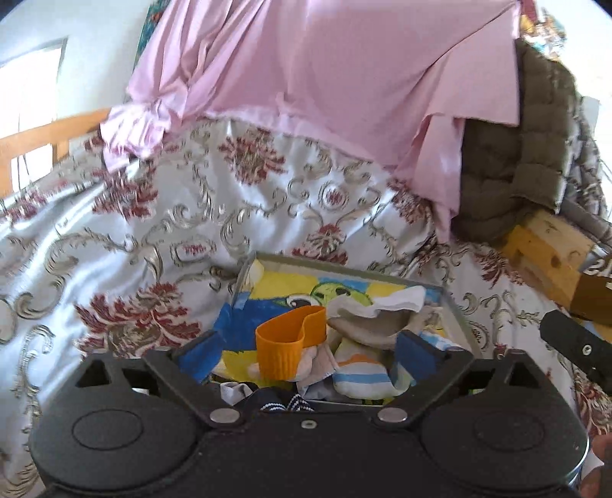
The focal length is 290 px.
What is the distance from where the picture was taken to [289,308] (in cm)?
40.9

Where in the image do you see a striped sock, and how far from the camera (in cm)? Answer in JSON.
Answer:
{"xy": [360, 377], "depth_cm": 25.9}

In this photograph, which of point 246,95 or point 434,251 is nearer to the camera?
point 434,251

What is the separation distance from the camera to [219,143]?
0.578m

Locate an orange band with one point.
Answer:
(287, 341)

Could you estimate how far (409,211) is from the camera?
61.1 centimetres

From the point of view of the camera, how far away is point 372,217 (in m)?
0.558

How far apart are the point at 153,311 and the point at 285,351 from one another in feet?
0.595

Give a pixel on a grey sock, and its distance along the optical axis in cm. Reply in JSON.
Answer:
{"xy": [367, 326], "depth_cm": 30.5}

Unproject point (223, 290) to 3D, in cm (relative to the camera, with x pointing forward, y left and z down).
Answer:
(40.6, 12.5, 3.7)

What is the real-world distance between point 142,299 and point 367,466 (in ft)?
1.214

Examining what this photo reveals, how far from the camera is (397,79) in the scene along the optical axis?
781 millimetres

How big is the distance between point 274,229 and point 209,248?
126mm

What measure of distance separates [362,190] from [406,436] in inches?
22.48

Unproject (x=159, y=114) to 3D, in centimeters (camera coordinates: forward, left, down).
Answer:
(65.2, 42.7, -42.9)

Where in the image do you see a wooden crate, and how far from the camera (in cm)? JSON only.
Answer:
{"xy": [543, 253], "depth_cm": 48.9}

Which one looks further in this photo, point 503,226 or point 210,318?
point 503,226

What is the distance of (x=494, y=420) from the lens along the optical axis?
50 millimetres

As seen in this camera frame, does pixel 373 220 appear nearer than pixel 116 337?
No

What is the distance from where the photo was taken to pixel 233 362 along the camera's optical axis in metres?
0.275

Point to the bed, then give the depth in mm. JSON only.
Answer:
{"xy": [161, 215], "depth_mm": 436}

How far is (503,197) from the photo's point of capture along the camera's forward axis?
57.8cm

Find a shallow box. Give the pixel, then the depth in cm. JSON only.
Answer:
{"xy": [268, 261], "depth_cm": 46.3}
